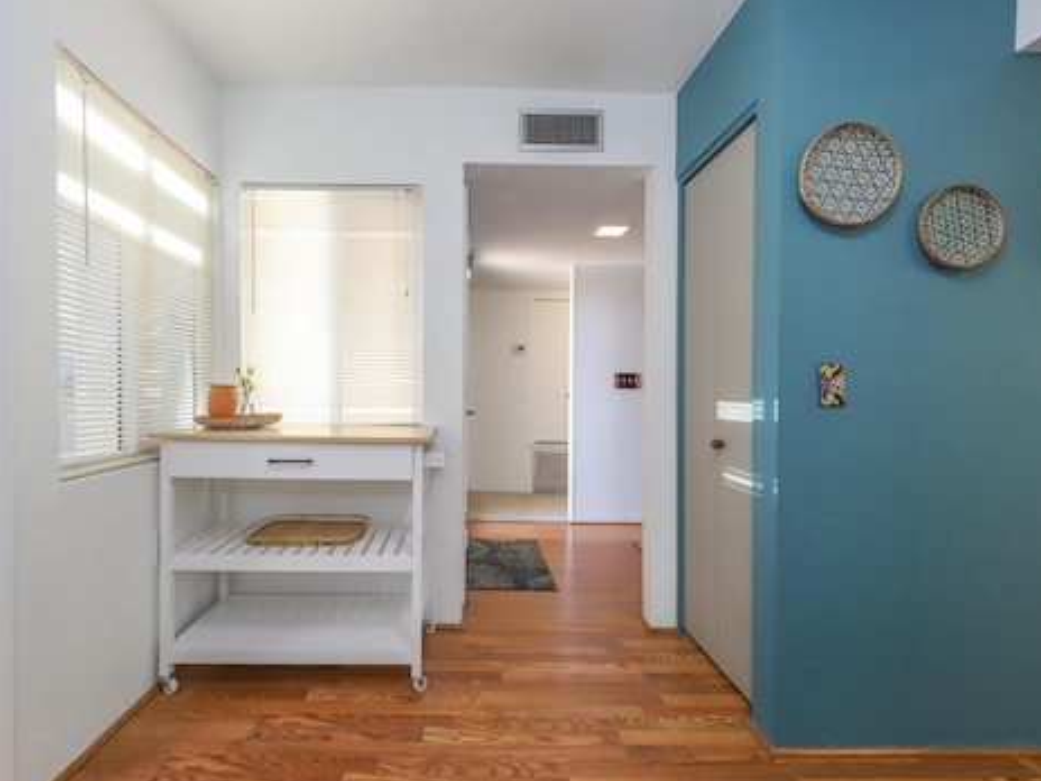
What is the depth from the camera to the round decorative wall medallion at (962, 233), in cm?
183.5
